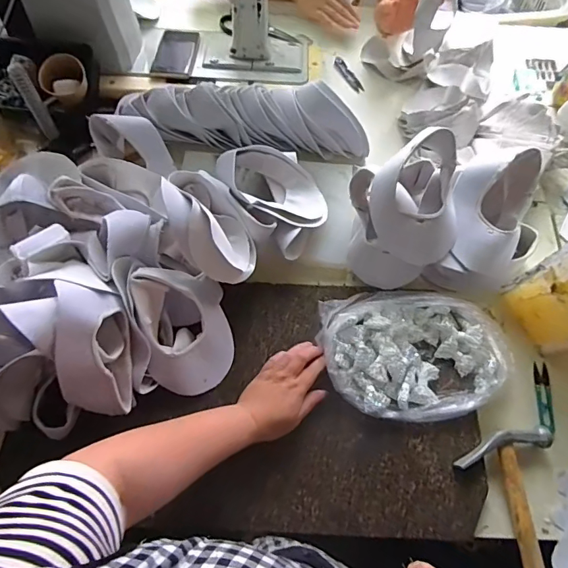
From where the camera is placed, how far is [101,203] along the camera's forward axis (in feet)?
2.111

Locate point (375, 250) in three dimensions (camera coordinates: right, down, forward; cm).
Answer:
(13.8, -5.1, 64.9)

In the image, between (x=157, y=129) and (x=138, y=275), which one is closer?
(x=138, y=275)

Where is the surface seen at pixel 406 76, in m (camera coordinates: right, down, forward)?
(0.250, -0.424, 0.875)

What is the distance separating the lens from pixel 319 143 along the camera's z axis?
75.6cm

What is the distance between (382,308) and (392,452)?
0.659 feet

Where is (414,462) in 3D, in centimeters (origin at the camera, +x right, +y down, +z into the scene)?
(17.5, 24.0, 57.4)

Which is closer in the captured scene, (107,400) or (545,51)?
(107,400)

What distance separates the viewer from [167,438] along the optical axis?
0.430 m

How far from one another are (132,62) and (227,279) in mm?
544

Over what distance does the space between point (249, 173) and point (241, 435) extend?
439 millimetres

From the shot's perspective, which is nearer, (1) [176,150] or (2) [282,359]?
(2) [282,359]

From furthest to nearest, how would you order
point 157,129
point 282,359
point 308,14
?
point 308,14 > point 157,129 > point 282,359

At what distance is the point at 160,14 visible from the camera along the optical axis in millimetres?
938

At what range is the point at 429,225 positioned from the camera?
0.602m

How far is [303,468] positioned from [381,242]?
0.336 meters

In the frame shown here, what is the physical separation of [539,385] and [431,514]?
0.253 m

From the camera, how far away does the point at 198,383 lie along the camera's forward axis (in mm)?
589

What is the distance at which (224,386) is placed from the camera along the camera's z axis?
60.9cm

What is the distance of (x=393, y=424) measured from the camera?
0.587m

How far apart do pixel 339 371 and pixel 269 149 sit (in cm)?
34.9

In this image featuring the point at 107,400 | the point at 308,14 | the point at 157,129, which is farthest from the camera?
the point at 308,14

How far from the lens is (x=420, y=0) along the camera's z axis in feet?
2.474
